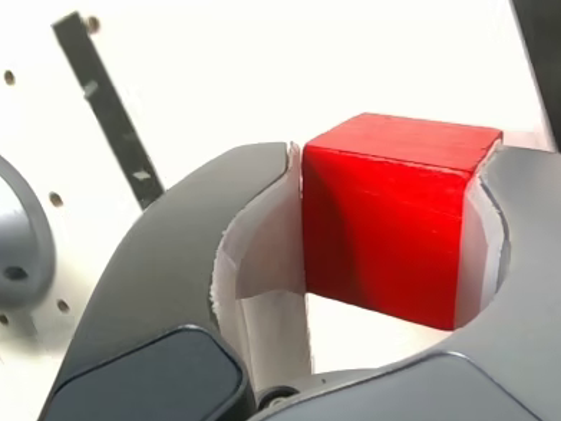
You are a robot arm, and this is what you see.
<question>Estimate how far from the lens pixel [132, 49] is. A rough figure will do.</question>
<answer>25 cm, roughly.</answer>
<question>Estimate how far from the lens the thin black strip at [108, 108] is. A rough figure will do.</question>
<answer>27 cm, roughly.</answer>
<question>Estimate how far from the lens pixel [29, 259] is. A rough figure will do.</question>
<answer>32 cm, roughly.</answer>
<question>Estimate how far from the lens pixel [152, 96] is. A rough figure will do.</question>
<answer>26 cm, roughly.</answer>
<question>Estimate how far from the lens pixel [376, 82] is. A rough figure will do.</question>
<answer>22 cm, roughly.</answer>
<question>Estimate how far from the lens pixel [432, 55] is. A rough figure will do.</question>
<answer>20 cm, roughly.</answer>
